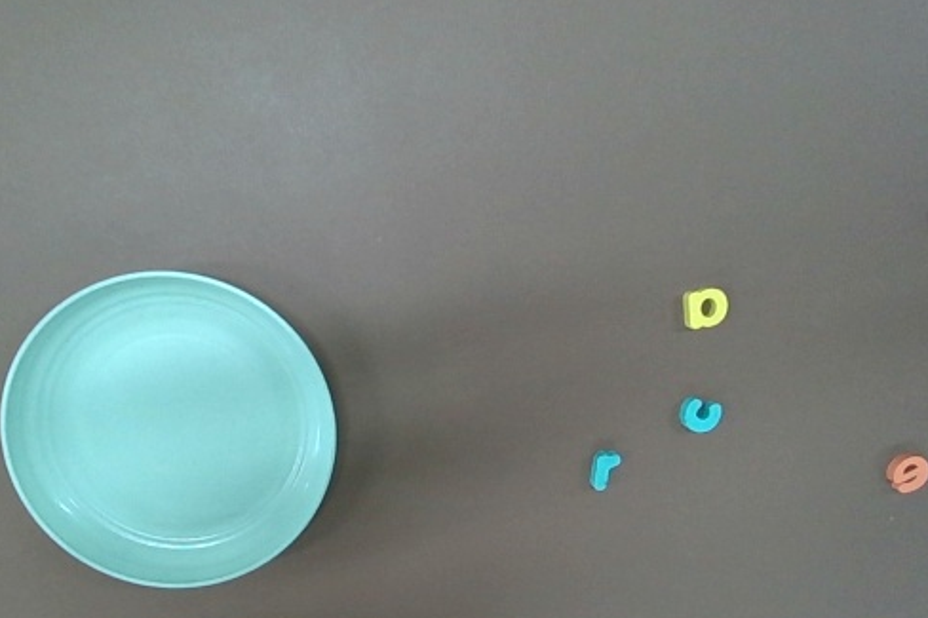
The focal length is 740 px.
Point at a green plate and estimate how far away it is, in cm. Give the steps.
Location: (170, 423)
Opposite edges: (50, 312), (286, 547)
Size in pixels = √((286 − 50)² + (547 − 312)²) = 333 px
True size ≈ 19.7 cm
Depth = focal length × true size / size in pixels = 740 × 19.7 / 333 = 43.8 cm
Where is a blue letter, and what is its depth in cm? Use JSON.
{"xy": [698, 413], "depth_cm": 48.2}
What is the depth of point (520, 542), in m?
0.499
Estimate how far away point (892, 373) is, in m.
0.486
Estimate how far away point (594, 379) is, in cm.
47.4
